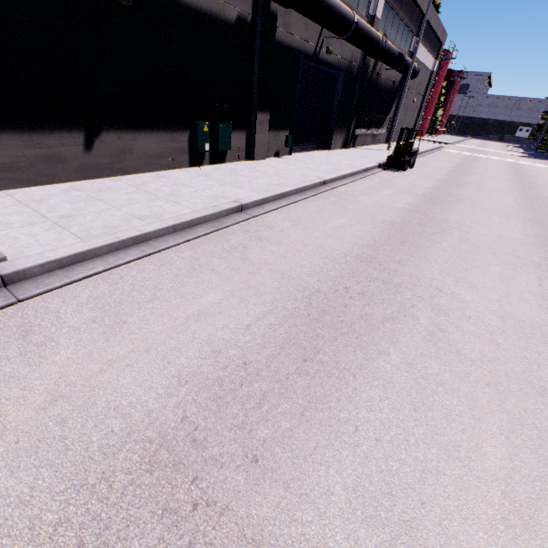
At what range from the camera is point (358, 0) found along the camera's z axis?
624 inches

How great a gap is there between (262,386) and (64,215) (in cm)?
544

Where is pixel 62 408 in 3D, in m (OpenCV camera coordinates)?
(-1.98, 1.27, 2.68)

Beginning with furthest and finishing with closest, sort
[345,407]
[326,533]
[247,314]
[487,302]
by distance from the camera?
[487,302], [247,314], [345,407], [326,533]

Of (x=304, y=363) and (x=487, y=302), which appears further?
(x=487, y=302)

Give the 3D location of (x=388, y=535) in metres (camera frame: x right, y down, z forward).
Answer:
(0.85, 1.96, 2.09)

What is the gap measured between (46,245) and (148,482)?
13.8 ft

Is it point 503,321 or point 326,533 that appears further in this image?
point 503,321

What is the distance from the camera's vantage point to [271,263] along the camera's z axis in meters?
5.50

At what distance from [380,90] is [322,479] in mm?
27461

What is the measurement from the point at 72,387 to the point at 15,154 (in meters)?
6.57

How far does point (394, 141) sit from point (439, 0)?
72.9ft

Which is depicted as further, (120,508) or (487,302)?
(487,302)

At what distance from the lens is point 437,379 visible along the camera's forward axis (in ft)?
11.3

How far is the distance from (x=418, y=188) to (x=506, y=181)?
954cm

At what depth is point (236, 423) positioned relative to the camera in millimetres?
2721

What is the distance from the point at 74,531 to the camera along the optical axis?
195 centimetres

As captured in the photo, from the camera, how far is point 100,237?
5063 mm

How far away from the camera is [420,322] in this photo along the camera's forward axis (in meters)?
4.38

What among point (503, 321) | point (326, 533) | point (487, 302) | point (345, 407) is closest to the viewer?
point (326, 533)

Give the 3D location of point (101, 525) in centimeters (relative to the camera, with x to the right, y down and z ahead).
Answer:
(-121, 177, 199)

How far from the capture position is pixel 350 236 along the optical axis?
7162 mm

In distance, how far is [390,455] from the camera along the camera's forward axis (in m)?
2.60
